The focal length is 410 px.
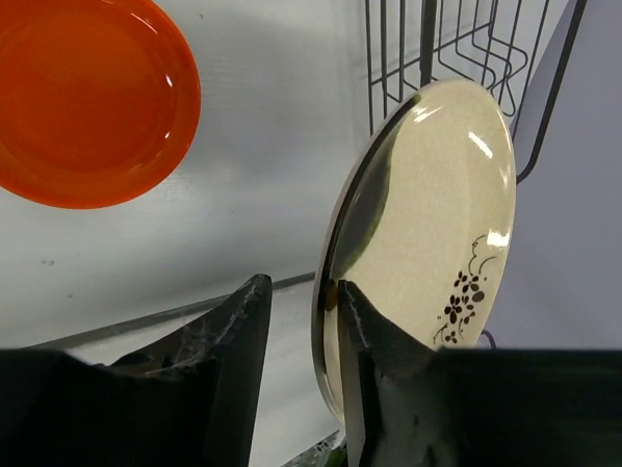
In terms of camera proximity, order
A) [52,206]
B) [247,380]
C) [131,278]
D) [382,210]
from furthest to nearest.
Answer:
[131,278]
[52,206]
[382,210]
[247,380]

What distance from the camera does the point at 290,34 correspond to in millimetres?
354

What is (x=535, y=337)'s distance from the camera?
78.5 cm

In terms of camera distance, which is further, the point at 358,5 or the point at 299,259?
the point at 299,259

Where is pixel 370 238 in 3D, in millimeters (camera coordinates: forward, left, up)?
(158, -23, -2)

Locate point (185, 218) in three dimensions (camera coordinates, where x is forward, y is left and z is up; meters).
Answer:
(0.381, 0.116, 0.013)

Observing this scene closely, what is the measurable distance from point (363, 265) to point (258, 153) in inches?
10.28

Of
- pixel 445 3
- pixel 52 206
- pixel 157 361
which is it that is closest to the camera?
pixel 157 361

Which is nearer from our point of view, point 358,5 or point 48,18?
point 48,18

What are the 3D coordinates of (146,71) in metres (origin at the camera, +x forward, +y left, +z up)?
(0.287, 0.115, 0.113)

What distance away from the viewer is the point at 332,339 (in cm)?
14.6

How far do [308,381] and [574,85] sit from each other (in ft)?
2.22

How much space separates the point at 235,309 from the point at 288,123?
319mm

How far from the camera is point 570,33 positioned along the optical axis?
0.66 metres

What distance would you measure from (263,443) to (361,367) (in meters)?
0.77

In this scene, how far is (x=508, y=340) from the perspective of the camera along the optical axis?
827 mm

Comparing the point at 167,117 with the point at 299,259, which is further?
the point at 299,259

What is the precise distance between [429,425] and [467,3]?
0.55 metres

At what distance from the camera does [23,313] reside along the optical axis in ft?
1.08

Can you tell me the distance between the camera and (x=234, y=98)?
13.78 inches

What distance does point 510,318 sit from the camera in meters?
0.82

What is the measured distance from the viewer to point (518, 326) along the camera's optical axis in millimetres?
807

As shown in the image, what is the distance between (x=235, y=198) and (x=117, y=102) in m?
0.15
